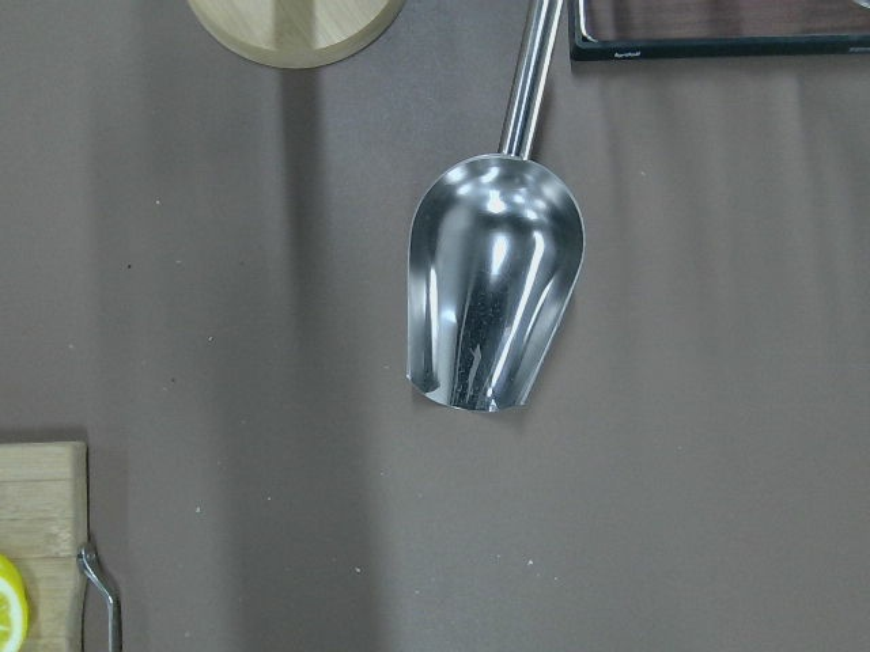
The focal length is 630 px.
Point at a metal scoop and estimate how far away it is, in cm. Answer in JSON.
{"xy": [496, 299], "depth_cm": 35.0}
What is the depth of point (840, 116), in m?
0.386
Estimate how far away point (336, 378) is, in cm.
38.2
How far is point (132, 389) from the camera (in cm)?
38.4
